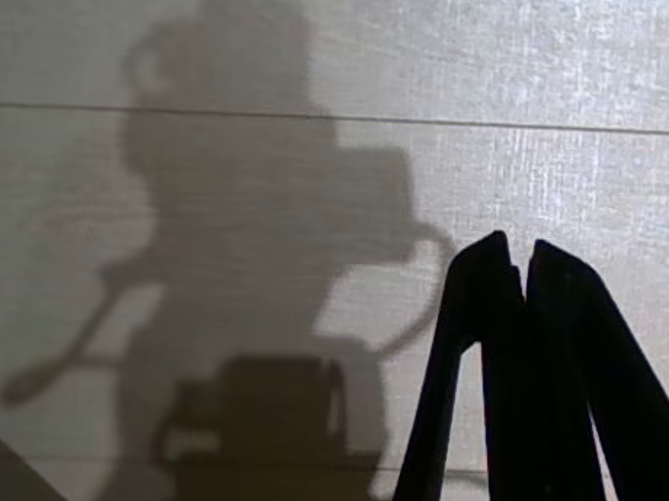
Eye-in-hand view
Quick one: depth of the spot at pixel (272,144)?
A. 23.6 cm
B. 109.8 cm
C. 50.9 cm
C
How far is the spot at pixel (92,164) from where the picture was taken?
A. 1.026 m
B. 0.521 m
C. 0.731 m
B
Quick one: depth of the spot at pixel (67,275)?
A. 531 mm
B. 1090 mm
A
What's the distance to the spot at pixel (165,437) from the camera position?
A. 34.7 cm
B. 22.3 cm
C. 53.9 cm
C
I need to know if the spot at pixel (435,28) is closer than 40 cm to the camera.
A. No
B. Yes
A
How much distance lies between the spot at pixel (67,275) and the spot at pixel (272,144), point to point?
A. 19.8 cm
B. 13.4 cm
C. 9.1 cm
B
